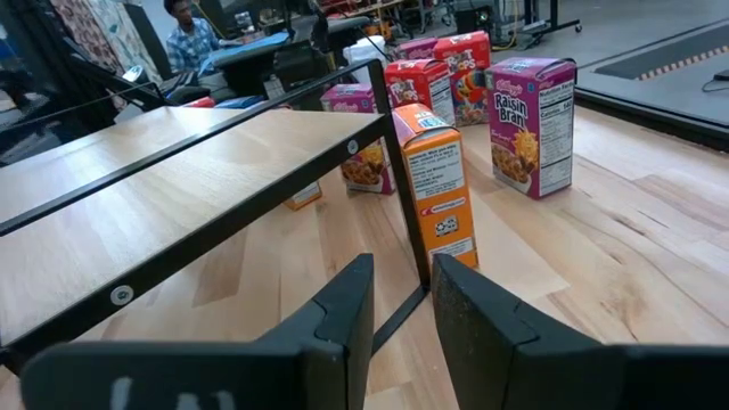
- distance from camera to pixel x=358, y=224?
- Looks like 16 in.
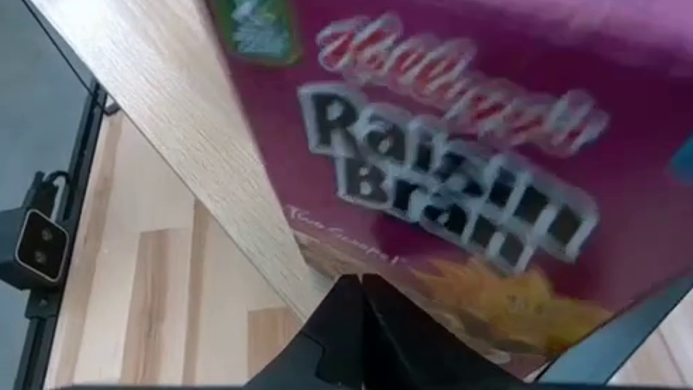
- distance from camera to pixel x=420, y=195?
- Looks like 3 in.
